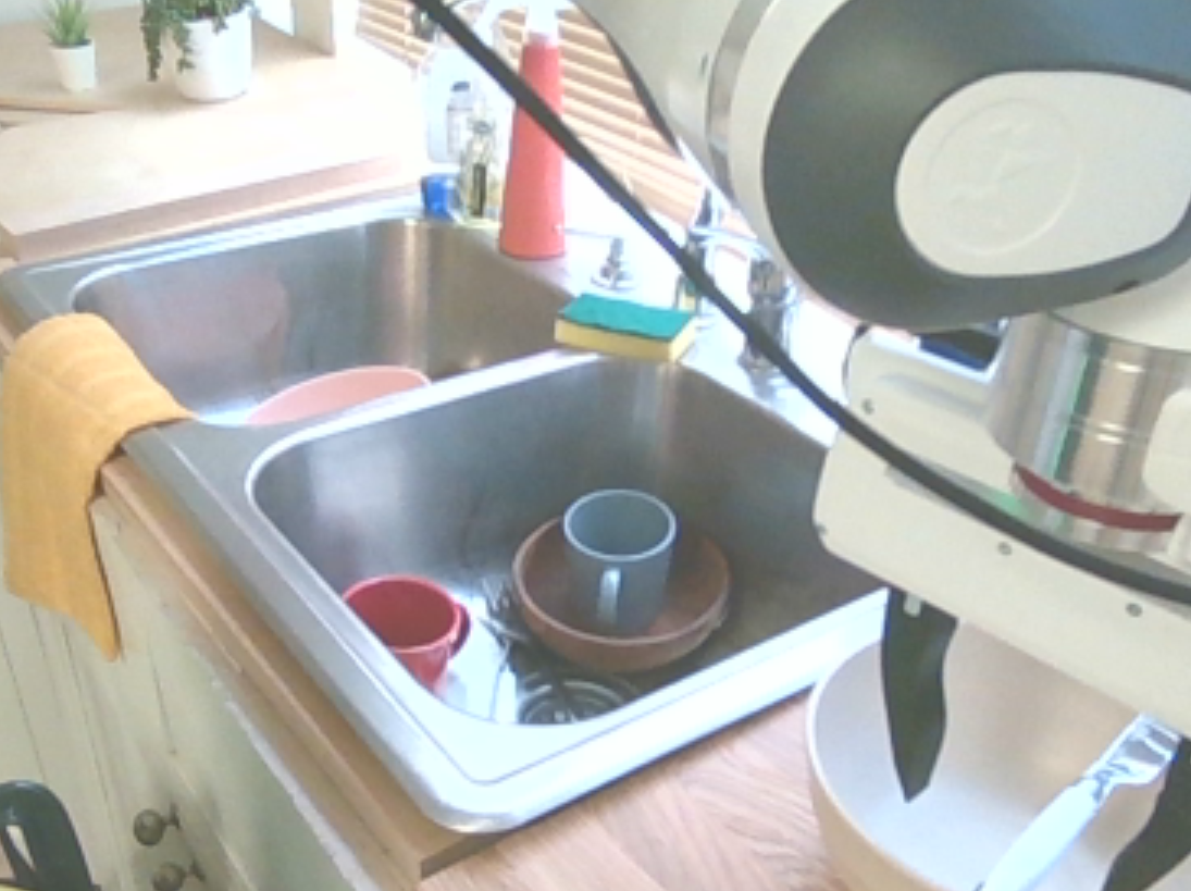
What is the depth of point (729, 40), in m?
0.317
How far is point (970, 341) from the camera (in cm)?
41.3
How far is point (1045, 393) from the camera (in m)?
0.358
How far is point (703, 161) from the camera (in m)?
0.356
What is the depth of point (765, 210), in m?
0.304
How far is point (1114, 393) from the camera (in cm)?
34.3
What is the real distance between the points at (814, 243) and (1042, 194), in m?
0.050
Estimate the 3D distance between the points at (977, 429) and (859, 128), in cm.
15.8
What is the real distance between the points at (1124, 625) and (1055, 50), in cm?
19.4
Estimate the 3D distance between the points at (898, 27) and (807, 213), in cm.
4.2
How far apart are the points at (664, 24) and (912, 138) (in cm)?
12.1
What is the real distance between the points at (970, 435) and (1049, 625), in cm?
6.6
